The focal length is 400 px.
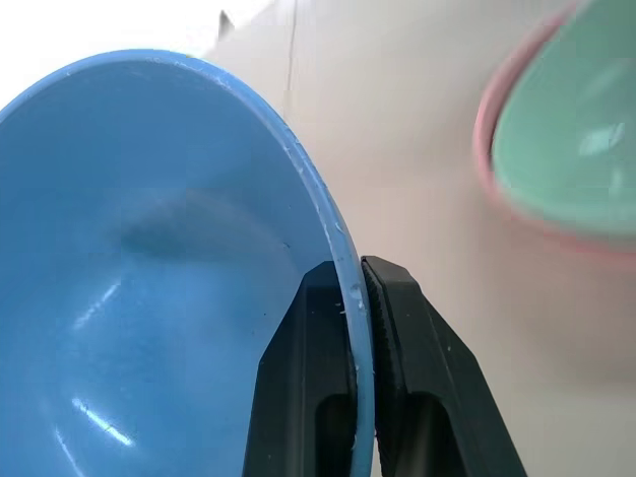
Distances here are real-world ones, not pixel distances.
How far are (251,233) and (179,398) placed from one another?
63 mm

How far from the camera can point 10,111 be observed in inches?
4.21

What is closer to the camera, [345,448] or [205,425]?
[345,448]

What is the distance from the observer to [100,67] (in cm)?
9.4

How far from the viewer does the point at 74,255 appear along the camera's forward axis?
141 millimetres

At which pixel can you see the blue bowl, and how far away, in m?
(144, 296), 0.142 m

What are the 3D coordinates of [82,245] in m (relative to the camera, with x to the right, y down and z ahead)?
(-0.083, 0.002, 0.141)

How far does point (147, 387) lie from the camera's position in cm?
13.9

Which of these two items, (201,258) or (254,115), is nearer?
(254,115)

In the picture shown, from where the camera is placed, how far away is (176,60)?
84 millimetres

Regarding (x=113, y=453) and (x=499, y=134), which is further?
(x=499, y=134)

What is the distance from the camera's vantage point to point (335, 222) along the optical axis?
0.072 meters

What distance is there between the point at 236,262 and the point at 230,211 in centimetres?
1.6

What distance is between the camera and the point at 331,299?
7.2cm

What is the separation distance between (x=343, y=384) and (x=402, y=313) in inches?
0.63

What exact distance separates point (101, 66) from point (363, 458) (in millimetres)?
100

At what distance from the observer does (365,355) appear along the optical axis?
0.065 m

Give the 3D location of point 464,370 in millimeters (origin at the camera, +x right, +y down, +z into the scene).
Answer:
(22, 20, 61)
